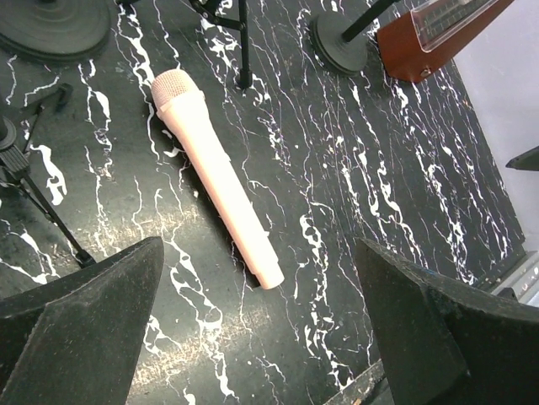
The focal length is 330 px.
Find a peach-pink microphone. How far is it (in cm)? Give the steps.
Position in the image: (217, 177)
Opposite edges: (164, 72), (272, 287)
Apparent size = sqrt((272 - 164)^2 + (287 - 72)^2) = 241 px
Physical size: about 23.2 cm
Depth = focal length * physical size / apparent size = 330 * 23.2 / 241 = 31.8 cm
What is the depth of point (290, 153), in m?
0.417
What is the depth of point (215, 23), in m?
0.377
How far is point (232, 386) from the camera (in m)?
0.311
